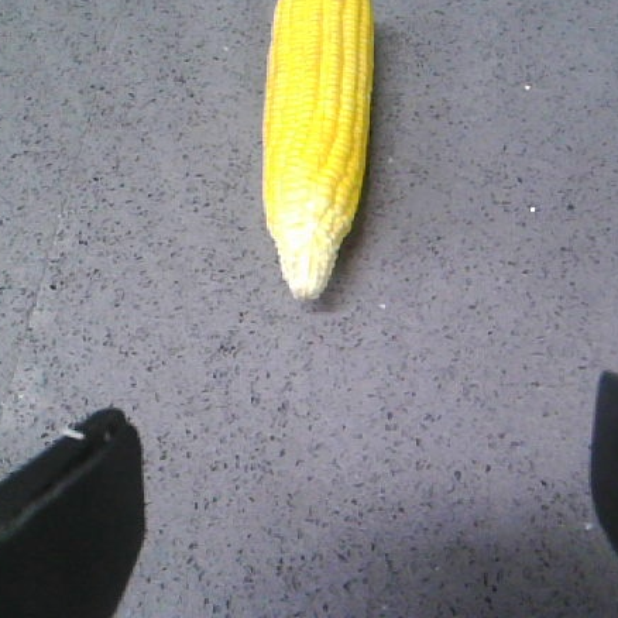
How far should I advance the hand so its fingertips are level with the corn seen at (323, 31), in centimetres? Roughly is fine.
25 cm.
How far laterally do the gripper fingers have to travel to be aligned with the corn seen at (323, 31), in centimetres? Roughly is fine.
Left: 2 cm.
